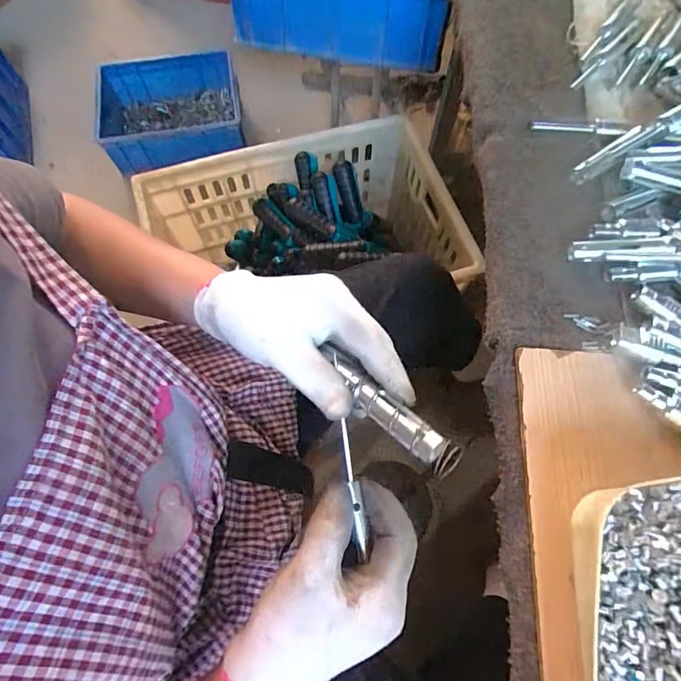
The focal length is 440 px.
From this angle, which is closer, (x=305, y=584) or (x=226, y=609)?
(x=305, y=584)

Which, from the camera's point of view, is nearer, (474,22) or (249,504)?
(249,504)

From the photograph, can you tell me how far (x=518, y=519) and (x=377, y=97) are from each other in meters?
1.179

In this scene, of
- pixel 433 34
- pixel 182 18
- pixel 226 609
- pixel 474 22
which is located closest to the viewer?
pixel 226 609

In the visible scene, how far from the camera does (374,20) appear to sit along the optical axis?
2.474 ft

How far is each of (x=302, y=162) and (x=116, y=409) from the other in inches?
25.89

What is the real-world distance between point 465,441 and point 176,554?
28.39 inches

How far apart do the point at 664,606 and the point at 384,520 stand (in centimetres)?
15.4

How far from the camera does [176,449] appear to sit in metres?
0.271

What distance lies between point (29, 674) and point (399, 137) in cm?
83.4

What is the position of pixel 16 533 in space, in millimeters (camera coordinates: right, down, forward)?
(-137, 81, 186)

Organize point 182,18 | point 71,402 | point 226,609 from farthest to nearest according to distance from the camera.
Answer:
point 182,18 → point 226,609 → point 71,402

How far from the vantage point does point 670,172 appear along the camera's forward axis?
1.249 ft

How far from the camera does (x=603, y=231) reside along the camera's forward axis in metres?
0.375

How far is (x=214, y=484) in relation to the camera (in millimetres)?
307

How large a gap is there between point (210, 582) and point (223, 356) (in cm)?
20.3

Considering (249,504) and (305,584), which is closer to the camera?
(305,584)

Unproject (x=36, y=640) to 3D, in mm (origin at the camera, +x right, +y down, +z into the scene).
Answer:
(-127, 126, 184)

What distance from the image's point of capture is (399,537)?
10.42 inches

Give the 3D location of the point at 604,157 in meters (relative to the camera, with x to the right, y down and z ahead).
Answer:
(0.240, -0.167, 0.399)

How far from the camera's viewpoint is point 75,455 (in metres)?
0.210

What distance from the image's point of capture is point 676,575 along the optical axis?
9.31 inches

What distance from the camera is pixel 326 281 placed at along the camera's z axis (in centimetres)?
28.5
